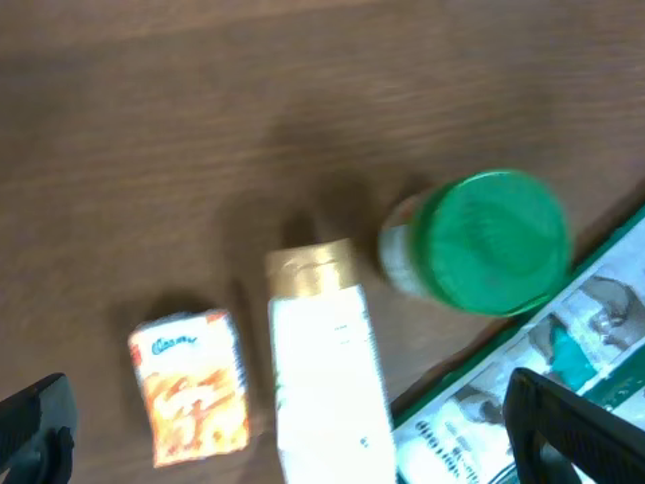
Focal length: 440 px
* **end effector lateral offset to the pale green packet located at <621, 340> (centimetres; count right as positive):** 20
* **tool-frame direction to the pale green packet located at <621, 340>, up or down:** down
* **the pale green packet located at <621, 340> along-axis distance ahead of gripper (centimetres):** 14
